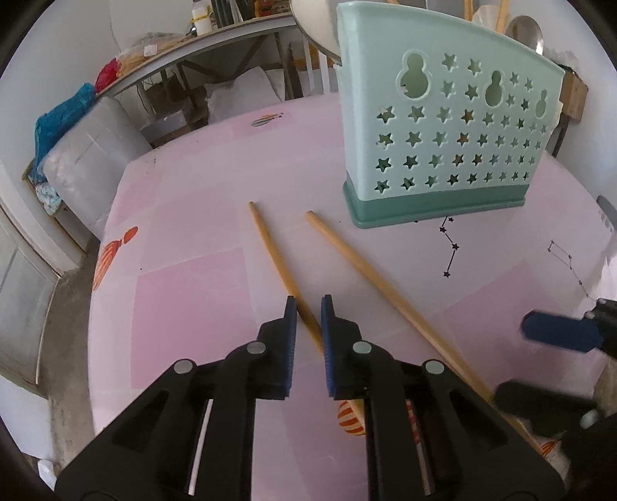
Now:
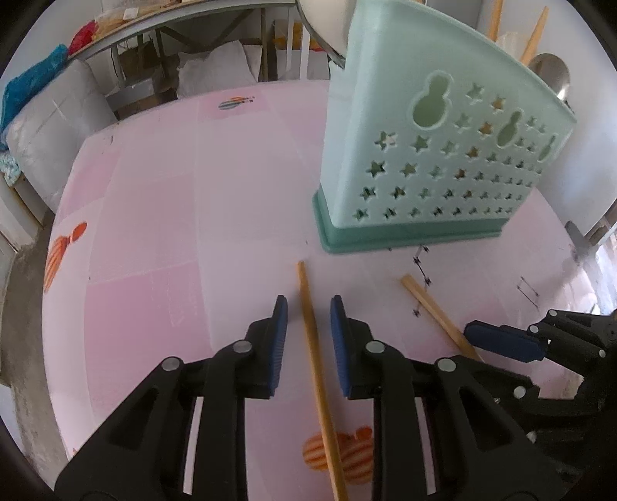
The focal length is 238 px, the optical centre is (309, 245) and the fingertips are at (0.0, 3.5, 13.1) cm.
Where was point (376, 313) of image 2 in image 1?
[407, 277]
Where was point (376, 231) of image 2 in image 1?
[400, 203]
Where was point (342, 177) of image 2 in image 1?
[358, 154]
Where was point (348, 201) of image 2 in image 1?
[367, 174]
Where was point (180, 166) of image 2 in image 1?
[221, 176]
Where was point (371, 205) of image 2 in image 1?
[389, 176]
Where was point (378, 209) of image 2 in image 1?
[397, 179]
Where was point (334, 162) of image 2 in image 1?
[351, 144]
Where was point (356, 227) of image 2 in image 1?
[380, 199]
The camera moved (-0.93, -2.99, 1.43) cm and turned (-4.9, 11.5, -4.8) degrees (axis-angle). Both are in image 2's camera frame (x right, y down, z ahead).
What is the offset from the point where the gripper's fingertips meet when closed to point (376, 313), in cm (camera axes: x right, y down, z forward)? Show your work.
In image 1: (407, 277)
Lens distortion: small
Corrected for the turn = (407, 277) rotated by (4.9, -11.5, 4.8) degrees = (352, 261)
Parallax in y = 261 - 313 = -52 px
Pixels from centre = 261 - 245 = 16 px
Depth = (focal length * move down - pixels from centre * move ahead) / parallax = (238 * (-2.99) - 16 * 1.43) / (-52) = (-711.62 - 22.88) / (-52) = -734.5 / (-52) = 14.1 cm
Right of the camera ~ 4.2 cm
Down from the camera ~ 4.2 cm
Offset = (right, down, depth) - fingertips = (4.2, 4.2, 14.1) - (0.0, 3.5, 13.1) = (4.2, 0.7, 1.0) cm
Is that point where the fingertips would close? maybe
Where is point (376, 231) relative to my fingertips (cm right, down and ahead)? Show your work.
In image 1: (400, 203)
Lens distortion: small
Corrected for the turn = (400, 203) rotated by (4.9, -11.5, 4.8) degrees = (353, 190)
Parallax in y = 190 - 231 = -41 px
Pixels from centre = 190 - 245 = -55 px
Depth = (focal length * move down - pixels from centre * move ahead) / parallax = (238 * (-2.99) - (-55) * 1.43) / (-41) = (-711.62 - (-78.65)) / (-41) = -632.97 / (-41) = 15.4 cm
Right of the camera = (x - centre x) * depth / focal length = (376 - 309) * 15.4 / 238 = 4.3 cm
Down from the camera = (y - centre y) * depth / focal length = (231 - 245) * 15.4 / 238 = -0.9 cm
Offset = (right, down, depth) - fingertips = (4.3, -0.9, 15.4) - (0.0, 3.5, 13.1) = (4.3, -4.4, 2.3) cm
Is that point where the fingertips would close? no
